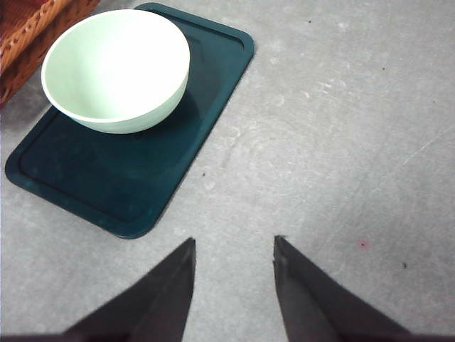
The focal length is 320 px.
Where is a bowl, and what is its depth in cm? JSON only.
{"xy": [114, 73], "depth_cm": 34.2}
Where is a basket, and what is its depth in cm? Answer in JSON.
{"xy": [30, 26], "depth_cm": 30.3}
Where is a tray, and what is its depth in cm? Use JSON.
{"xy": [116, 181], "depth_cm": 30.9}
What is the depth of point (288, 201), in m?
0.30
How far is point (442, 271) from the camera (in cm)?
27.6
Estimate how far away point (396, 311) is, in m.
0.26
